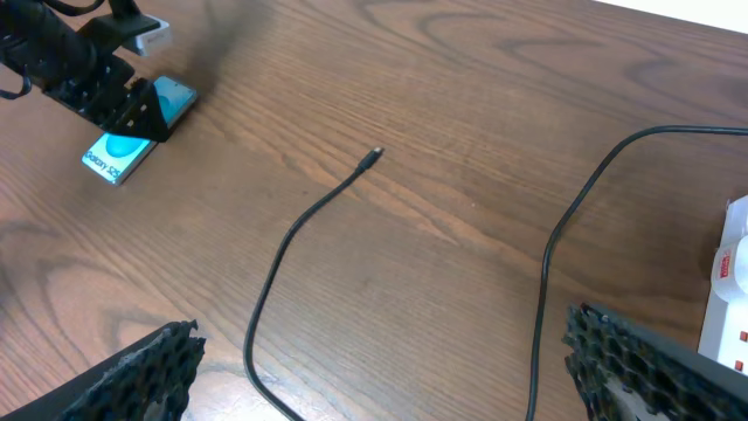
How far across, left or right, is the power strip at column 722, row 344 from the jaws? Answer: right by 254 millimeters
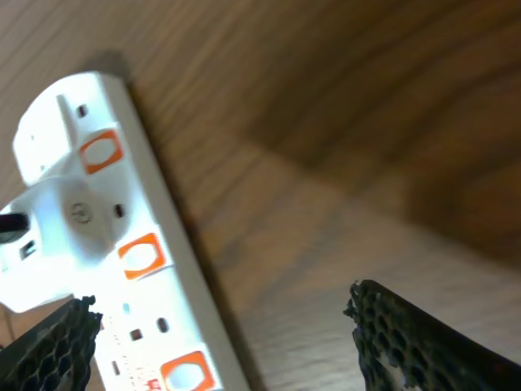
How far across, left or right, is the power strip at column 105, row 247 from the jaws? Answer: left by 44 millimeters
